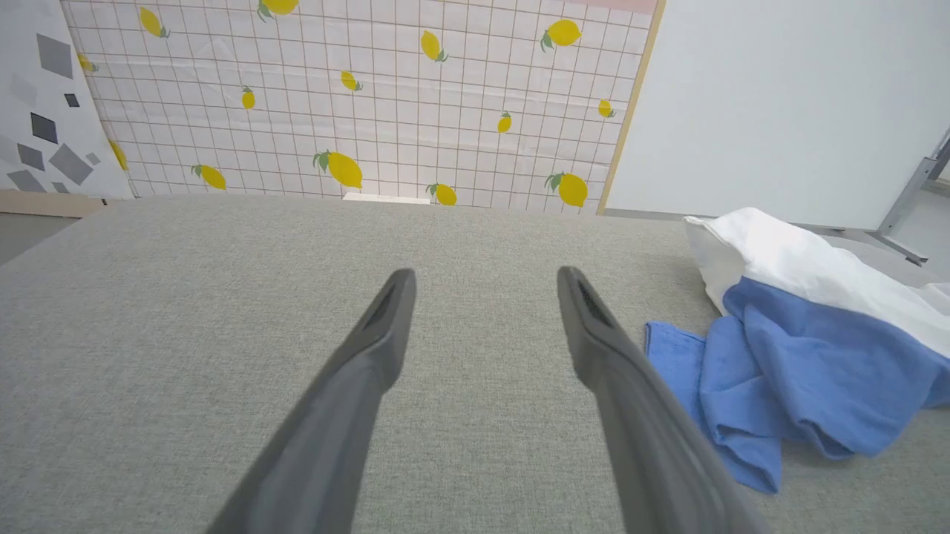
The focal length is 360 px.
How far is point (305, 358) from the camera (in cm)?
22.3
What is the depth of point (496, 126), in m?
0.86
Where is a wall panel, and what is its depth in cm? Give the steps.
Position in the image: (335, 111)
Opposite edges: (96, 107), (633, 107)
Size in the image = 633 - 96 = 537 px
Real size ≈ 126.3 cm
Depth = focal length × real size / size in the image = 360 × 126.3 / 537 = 84.7 cm
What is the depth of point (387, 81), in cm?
80.2
